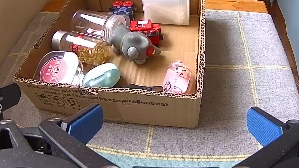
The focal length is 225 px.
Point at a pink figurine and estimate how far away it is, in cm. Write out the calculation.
Location: (177, 77)
Edge pixels: (165, 74), (190, 80)
Size in the image = sqrt((190 - 165)^2 + (80 - 74)^2) = 26 px
True size ≈ 3.4 cm
Distance = focal length * true size / size in the image = 225 * 3.4 / 26 = 29.4 cm
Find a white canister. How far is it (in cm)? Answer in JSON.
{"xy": [166, 10], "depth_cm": 39.7}
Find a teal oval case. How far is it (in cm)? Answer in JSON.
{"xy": [100, 74], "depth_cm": 29.6}
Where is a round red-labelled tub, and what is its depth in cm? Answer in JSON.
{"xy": [58, 71], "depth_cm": 29.0}
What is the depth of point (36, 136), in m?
0.076
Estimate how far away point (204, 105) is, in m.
0.315
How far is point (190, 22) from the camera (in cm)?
43.0
